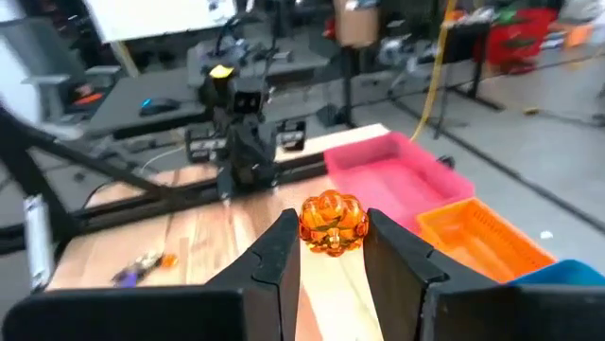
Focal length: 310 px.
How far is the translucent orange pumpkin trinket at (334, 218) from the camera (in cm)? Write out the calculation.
True size ≈ 2.0 cm
Edge pixels: (326, 252), (340, 194)
Size in the image = √((340 − 326)² + (252 − 194)²) = 60 px
Distance = focal length × true size / size in the image = 310 × 2.0 / 60 = 10.3 cm
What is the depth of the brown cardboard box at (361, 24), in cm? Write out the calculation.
True size ≈ 29.1 cm
Edge pixels: (337, 24), (377, 24)
Size in the image = 377 − 337 = 40 px
Distance = focal length × true size / size in the image = 310 × 29.1 / 40 = 225.5 cm
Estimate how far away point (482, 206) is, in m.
0.487
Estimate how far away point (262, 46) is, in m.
1.134
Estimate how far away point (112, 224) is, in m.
0.611
